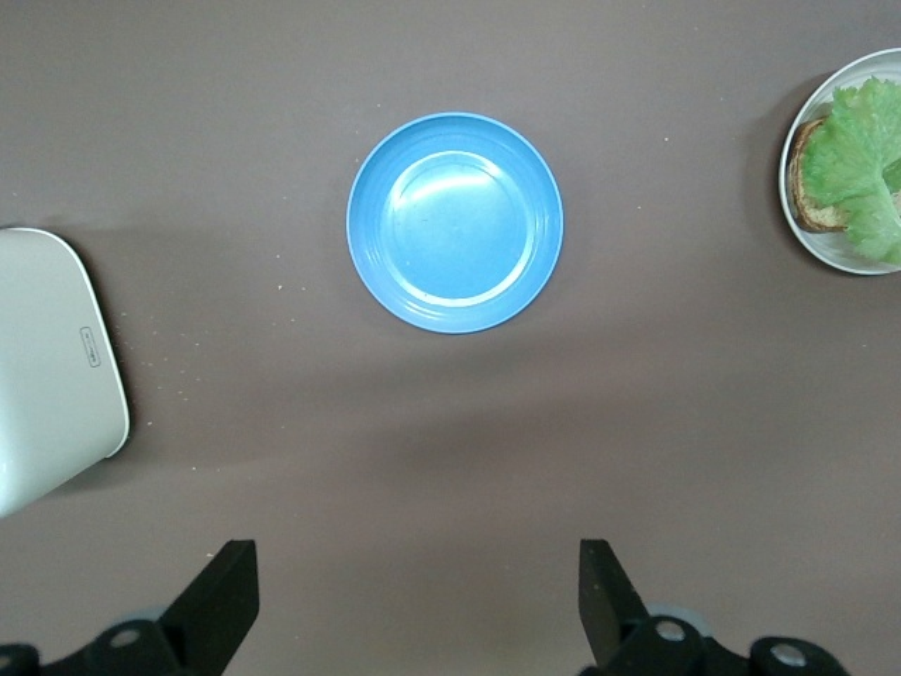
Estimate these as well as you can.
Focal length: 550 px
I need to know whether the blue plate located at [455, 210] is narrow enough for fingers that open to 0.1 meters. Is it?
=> no
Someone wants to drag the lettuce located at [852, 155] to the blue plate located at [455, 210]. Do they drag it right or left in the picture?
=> left
